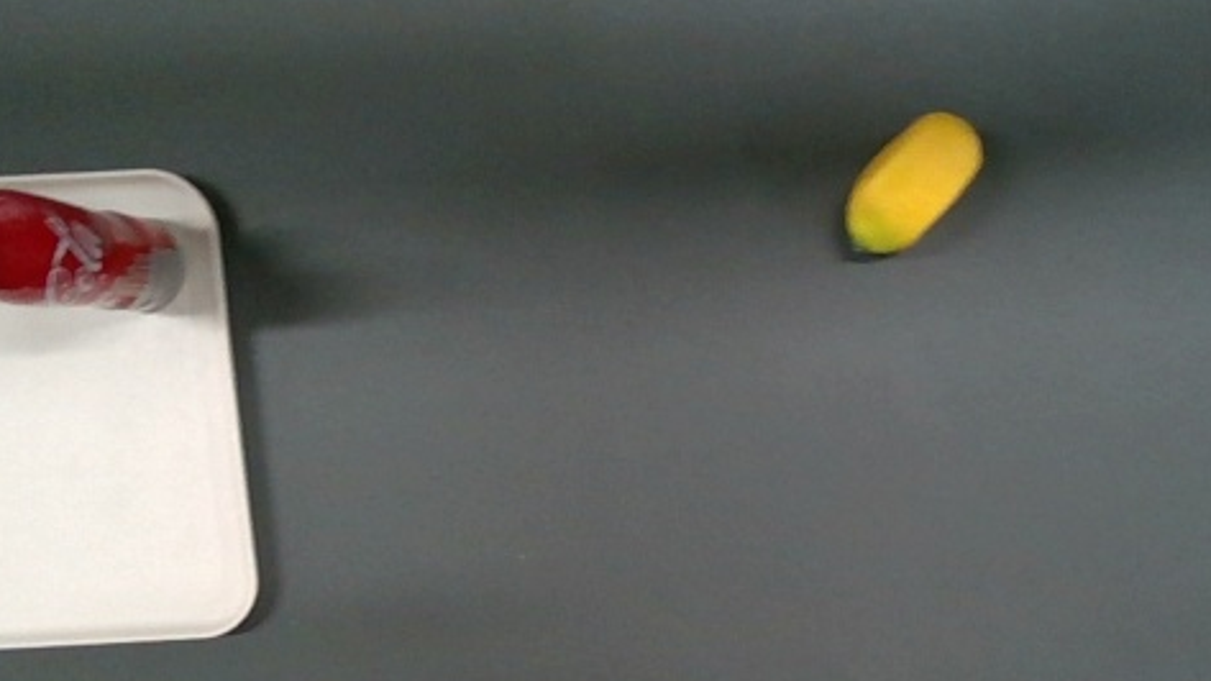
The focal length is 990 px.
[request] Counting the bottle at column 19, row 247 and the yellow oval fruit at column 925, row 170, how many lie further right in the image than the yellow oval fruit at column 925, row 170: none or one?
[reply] none
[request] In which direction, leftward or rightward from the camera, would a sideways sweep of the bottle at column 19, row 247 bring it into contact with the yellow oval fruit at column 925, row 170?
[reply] rightward
